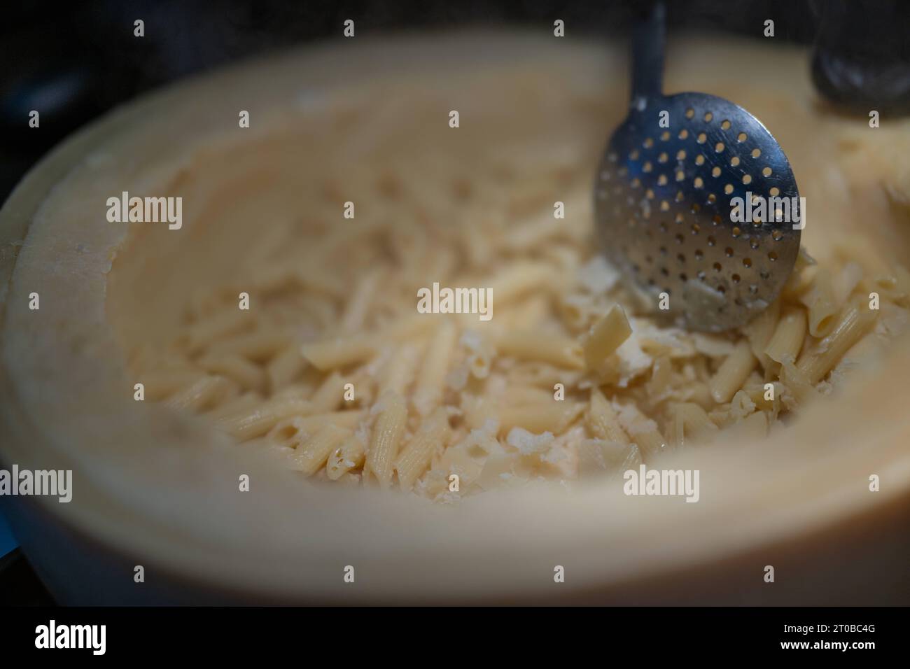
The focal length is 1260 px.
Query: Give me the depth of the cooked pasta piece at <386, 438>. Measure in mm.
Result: 570
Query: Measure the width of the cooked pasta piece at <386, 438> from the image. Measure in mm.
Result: 13
